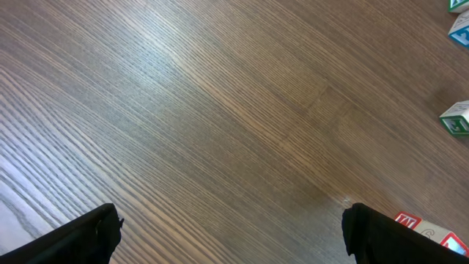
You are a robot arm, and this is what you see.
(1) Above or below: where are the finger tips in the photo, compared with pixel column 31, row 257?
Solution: Above.
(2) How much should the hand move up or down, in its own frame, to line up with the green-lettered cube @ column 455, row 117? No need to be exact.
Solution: Down by 3 cm.
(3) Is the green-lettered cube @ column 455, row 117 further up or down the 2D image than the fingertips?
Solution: Up.
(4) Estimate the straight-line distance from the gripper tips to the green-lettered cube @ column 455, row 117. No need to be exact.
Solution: 31 cm.
